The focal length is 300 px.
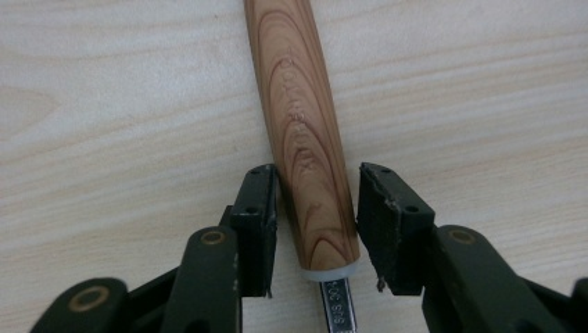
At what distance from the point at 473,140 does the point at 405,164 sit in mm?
34

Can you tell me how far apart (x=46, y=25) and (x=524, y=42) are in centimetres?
21.5

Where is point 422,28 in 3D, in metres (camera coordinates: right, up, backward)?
(0.058, 0.062, -0.134)

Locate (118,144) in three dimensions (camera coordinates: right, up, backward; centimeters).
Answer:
(-8.0, 1.0, -13.8)

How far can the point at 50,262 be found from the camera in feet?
0.464

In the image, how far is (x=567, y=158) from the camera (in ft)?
0.465

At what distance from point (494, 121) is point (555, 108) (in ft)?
0.096

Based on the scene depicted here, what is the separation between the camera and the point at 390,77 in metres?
0.136

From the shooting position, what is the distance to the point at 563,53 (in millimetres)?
137

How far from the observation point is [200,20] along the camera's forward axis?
5.21 inches

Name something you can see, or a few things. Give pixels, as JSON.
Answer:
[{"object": "whisk handle", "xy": [305, 139]}]

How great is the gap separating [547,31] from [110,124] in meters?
0.204

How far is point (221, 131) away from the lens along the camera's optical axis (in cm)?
13.8

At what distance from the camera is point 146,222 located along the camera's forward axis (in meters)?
0.141

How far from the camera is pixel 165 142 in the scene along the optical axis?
138 millimetres
